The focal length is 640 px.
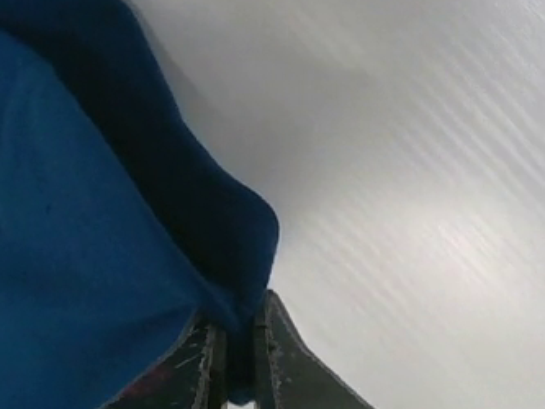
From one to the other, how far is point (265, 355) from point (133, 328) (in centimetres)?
10.9

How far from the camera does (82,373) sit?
8.41 inches

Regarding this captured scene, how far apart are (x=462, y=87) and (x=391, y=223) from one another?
48 millimetres

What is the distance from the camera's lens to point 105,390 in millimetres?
210

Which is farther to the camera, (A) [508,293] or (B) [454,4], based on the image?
(A) [508,293]

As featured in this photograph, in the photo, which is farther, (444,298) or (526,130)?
(444,298)

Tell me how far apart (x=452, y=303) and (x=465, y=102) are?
0.221 feet

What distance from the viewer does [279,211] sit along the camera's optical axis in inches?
8.64

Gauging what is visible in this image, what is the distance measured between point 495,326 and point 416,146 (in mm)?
67

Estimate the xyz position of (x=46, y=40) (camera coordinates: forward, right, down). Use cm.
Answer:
(20.2, -7.1, -5.2)

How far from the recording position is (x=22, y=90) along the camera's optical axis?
20.1 centimetres

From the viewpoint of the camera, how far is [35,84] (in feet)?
0.65

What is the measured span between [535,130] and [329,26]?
0.07 metres

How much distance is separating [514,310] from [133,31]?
151mm

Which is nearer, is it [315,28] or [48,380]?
[315,28]

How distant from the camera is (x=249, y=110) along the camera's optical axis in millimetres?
211

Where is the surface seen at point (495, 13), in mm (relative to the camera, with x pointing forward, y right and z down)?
(182, 63, -54)

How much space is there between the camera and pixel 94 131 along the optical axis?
193mm

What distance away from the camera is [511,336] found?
21.2cm

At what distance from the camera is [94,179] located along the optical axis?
196mm

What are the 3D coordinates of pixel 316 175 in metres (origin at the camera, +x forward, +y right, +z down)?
(0.212, 0.015, -0.009)
